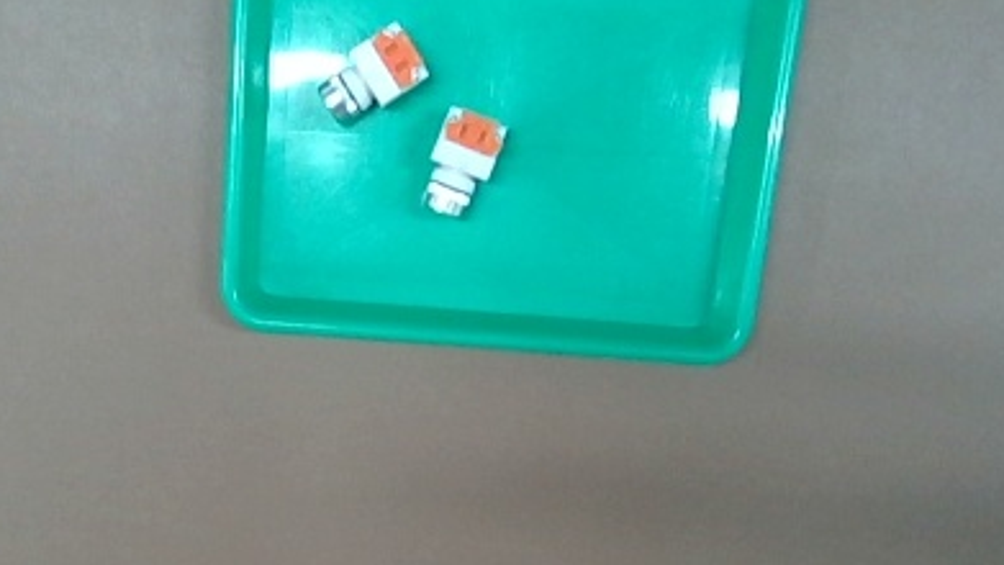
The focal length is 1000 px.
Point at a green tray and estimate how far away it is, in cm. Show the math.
Pixel: (632, 52)
Endpoints: (232, 113), (777, 154)
Span in the image = sqrt((777 - 232)^2 + (154 - 113)^2) = 547 px
Actual span: about 33.6 cm
Depth = focal length * actual span / span in the image = 1000 * 33.6 / 547 = 61.4 cm
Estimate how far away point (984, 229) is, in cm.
63.6
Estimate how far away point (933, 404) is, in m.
0.66
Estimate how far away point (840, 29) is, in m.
0.61
